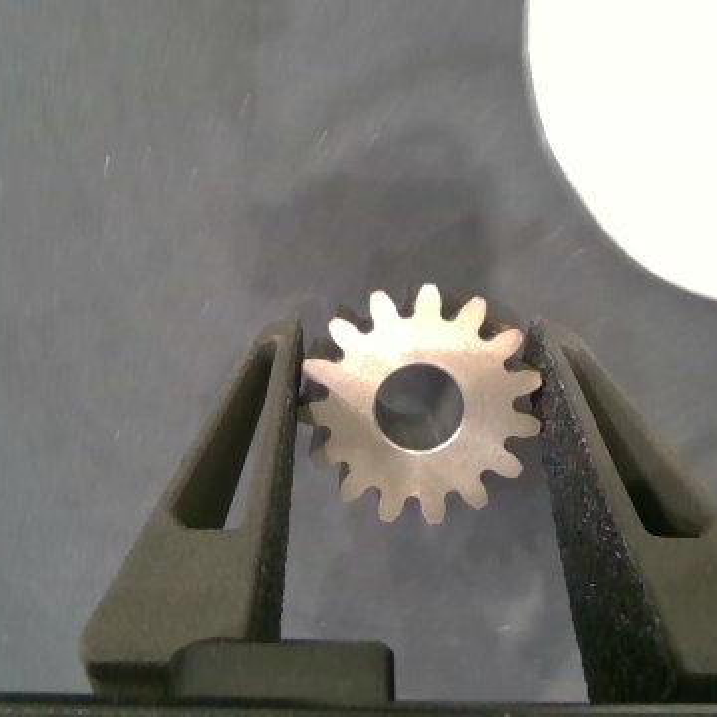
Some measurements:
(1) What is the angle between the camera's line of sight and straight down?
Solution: 14 degrees
